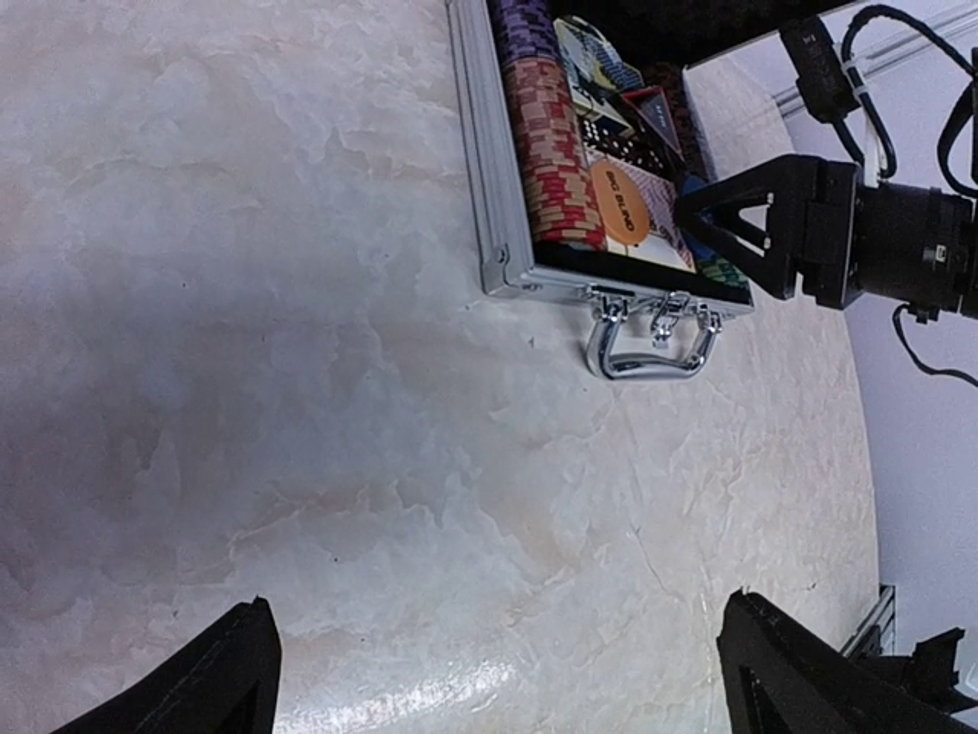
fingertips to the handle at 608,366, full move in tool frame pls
right: 5.9 cm, then down: 3.0 cm, then forward: 17.8 cm
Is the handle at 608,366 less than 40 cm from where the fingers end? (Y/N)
Y
